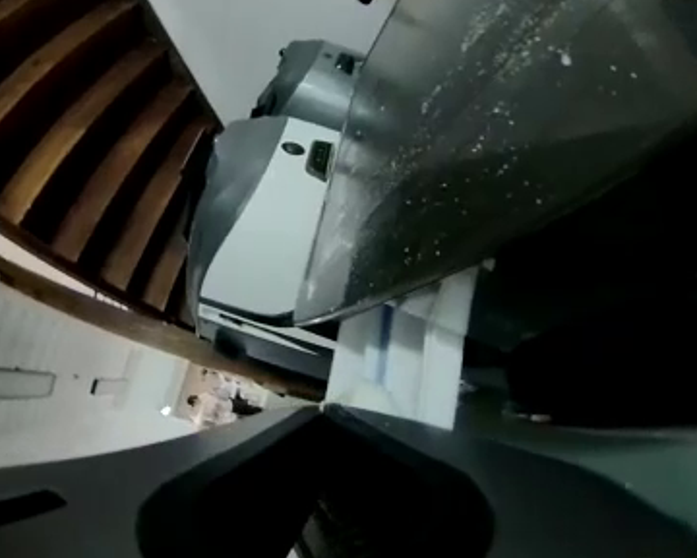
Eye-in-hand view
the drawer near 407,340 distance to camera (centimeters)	22
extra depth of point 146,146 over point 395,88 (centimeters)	90
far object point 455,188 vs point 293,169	point 293,169
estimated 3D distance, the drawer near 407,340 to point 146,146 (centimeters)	152
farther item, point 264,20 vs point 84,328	point 84,328
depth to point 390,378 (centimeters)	21
